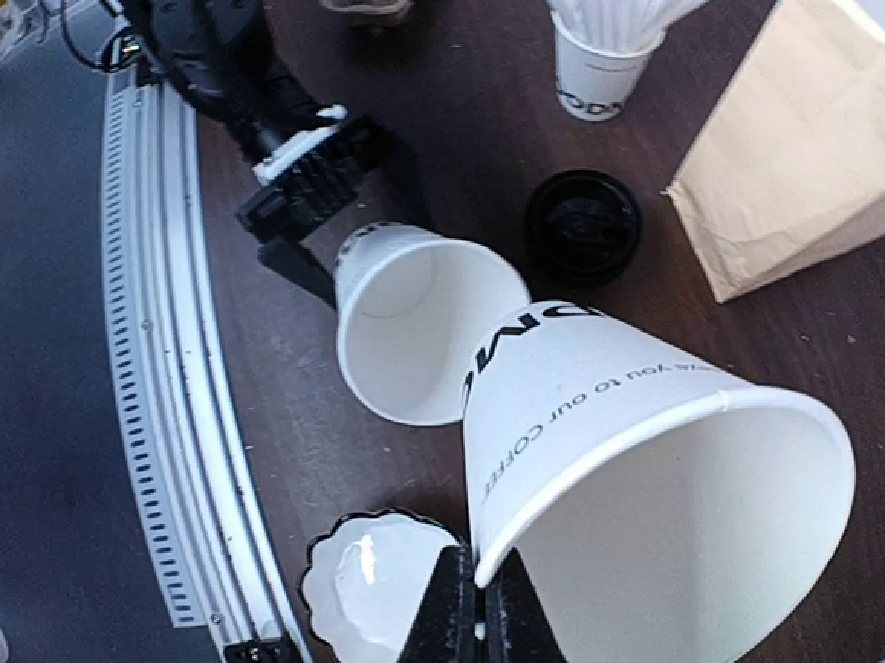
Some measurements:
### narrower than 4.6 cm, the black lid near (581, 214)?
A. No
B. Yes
A. No

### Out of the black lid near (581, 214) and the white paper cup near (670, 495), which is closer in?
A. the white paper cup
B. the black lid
A. the white paper cup

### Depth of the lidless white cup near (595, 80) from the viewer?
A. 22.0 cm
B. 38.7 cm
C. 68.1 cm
B. 38.7 cm

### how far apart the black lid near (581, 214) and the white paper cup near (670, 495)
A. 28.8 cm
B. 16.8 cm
A. 28.8 cm

